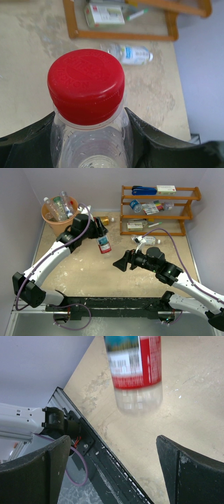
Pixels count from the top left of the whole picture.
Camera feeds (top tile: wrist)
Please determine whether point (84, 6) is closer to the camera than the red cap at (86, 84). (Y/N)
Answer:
N
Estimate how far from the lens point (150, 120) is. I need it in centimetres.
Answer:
The depth is 56.8 centimetres.
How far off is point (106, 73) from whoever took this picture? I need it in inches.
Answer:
It's about 3.2 inches away.
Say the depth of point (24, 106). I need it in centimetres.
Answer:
Approximately 33.1 centimetres.
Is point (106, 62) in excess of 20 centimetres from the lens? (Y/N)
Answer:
N
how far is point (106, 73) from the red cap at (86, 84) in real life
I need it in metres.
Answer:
Estimated: 0.013 metres.
